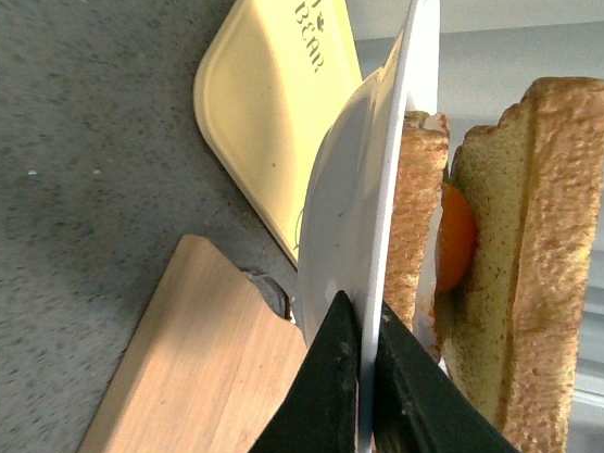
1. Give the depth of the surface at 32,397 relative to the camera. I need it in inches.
6.6 inches
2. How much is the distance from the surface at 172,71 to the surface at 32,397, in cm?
15.9 centimeters
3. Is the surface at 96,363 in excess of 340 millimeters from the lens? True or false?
False
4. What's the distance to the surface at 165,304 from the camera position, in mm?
221 millimeters
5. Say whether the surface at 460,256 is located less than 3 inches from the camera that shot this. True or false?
False
